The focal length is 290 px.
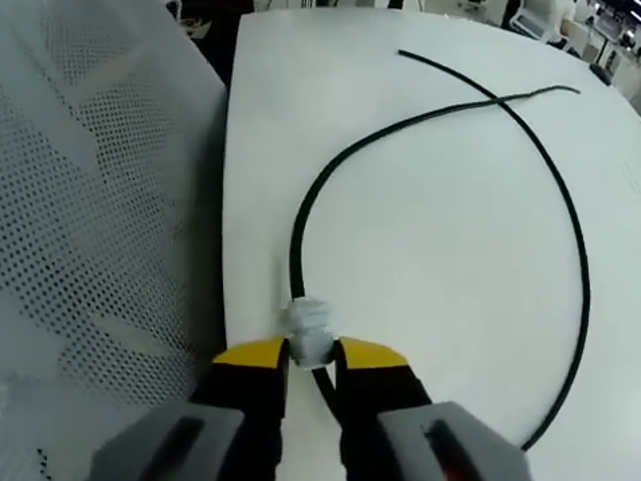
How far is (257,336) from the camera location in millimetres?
149

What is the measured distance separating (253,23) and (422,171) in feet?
1.27

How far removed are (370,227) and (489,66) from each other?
1.179ft

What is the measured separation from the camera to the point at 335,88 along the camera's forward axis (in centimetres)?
25.5

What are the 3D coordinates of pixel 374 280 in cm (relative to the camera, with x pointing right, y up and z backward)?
(3.2, -2.4, -16.6)

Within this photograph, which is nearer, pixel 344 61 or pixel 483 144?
pixel 483 144

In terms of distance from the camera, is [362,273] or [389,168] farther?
[389,168]

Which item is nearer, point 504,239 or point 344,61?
point 504,239

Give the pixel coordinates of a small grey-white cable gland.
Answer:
(309, 323)

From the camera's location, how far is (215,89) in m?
0.26

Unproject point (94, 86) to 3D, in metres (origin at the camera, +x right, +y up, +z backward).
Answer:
(-0.155, 0.101, -0.126)

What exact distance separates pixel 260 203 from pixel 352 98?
14.4 centimetres

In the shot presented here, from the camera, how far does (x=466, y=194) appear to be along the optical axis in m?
0.20

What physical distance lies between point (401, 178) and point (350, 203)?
0.153 ft

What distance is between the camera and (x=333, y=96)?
9.78 inches

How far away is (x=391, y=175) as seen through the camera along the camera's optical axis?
203mm

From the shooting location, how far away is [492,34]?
1.317 feet

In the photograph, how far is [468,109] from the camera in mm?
250
